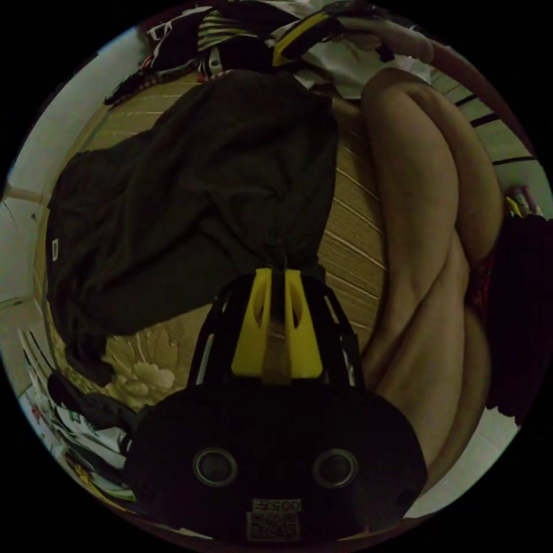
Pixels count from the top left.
**I'd like to know which is nearer the camera: the spot at [152, 328] or the spot at [372, 281].**
the spot at [152, 328]

**The spot at [372, 309] vs the spot at [393, 237]: how much deeper into the scene is the first, in cm? Roughly is fine.**
6 centimeters

**Estimate the real-world distance between the spot at [393, 237] and the spot at [372, 309]. Use cm. Roughly is fine.**
18 centimeters

**Straight-line distance, the spot at [152, 328] to the spot at [396, 261], in cm? Roughly is fine.**
53 centimeters

**How far is the spot at [388, 219] located from the spot at [353, 256], in cm? Roughly is fine.**
12 centimeters

**Please tell me the depth of the spot at [388, 219] as seen from the camera. Use cm. Roughly is fine.**
30 centimeters

